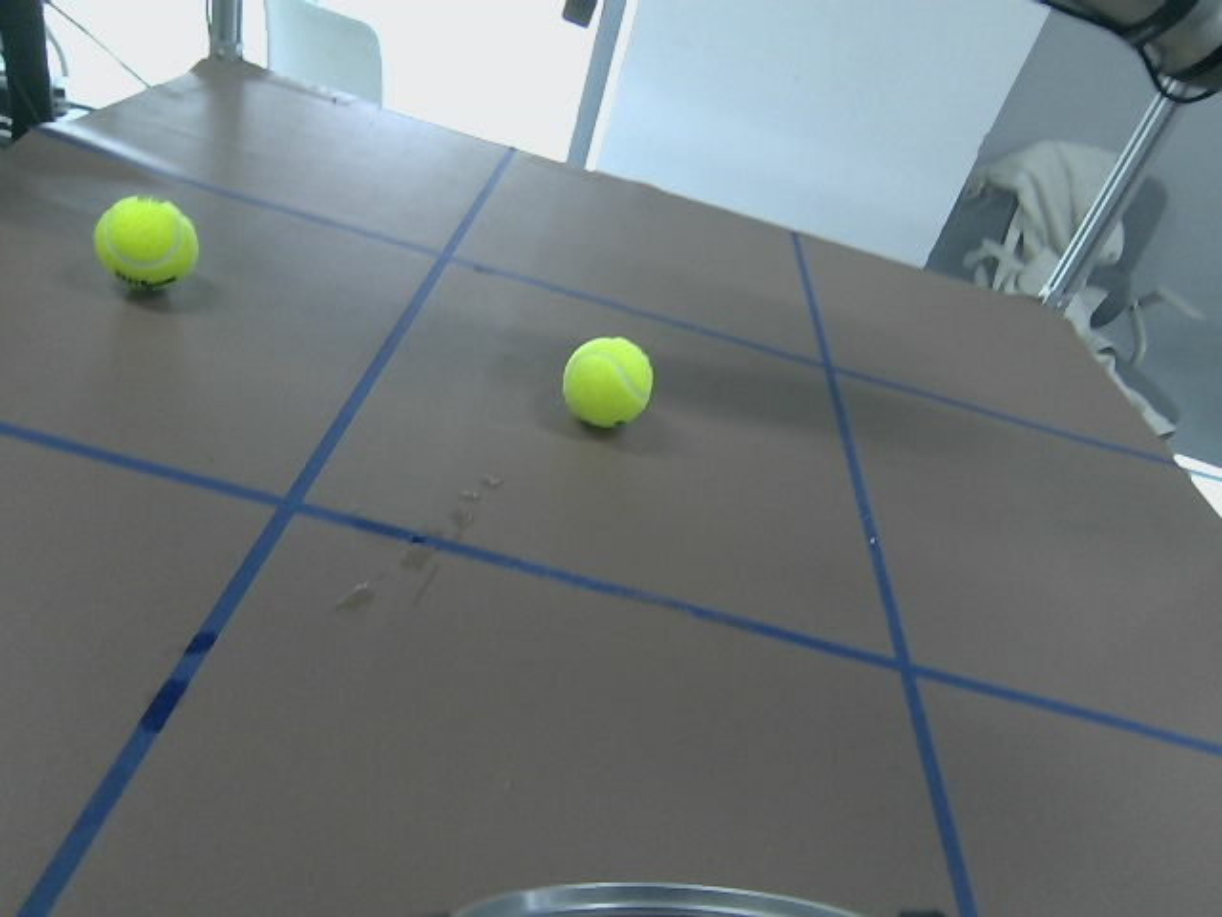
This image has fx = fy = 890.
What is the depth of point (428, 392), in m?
0.669
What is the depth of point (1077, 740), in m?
0.557
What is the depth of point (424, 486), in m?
0.582
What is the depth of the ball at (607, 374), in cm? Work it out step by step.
Actual size: about 6.7 cm
Edge pixels: (607, 337), (607, 426)
Size in pixels = 426 - 337 = 89 px
Depth = focal length * actual size / size in pixels = 890 * 6.7 / 89 = 67.0 cm
